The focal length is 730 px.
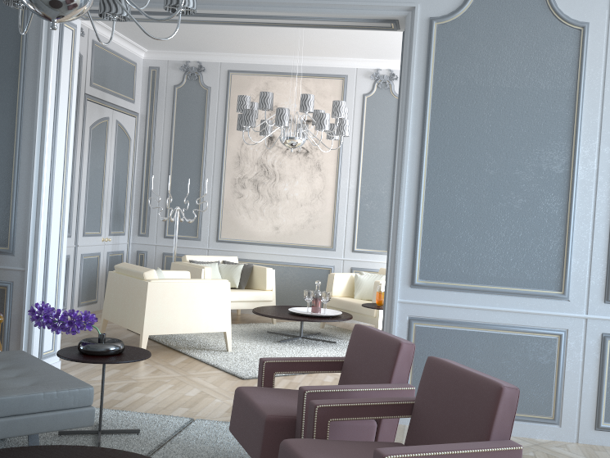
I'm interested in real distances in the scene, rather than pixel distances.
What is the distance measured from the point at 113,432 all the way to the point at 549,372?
2195mm

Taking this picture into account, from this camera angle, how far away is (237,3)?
404 cm

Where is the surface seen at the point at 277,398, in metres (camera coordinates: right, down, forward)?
(-0.11, 0.67, 2.86)

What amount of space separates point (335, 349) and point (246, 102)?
219cm

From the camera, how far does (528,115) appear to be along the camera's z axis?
3756mm

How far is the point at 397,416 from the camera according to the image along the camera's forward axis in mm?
2490

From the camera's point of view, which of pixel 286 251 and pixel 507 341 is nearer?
pixel 507 341

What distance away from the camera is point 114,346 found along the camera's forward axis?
331 cm

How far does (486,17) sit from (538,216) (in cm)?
108

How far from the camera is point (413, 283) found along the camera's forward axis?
12.7 feet

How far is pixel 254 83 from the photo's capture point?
7.76 metres

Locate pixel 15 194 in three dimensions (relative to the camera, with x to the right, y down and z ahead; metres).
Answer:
(-1.66, -0.20, 4.26)

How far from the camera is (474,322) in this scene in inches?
150

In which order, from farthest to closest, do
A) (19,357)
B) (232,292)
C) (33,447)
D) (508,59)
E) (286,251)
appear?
(286,251)
(232,292)
(508,59)
(19,357)
(33,447)

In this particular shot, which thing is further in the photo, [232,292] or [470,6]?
[232,292]

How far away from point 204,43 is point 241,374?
3.83m

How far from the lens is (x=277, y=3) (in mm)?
3995

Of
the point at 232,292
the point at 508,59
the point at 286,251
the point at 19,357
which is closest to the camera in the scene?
the point at 19,357

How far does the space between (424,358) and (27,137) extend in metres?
2.58

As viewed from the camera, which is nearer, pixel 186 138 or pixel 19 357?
pixel 19 357

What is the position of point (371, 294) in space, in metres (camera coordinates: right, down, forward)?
(0.63, 0.63, 6.91)

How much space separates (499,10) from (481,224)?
113cm

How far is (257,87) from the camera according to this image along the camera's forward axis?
775 cm
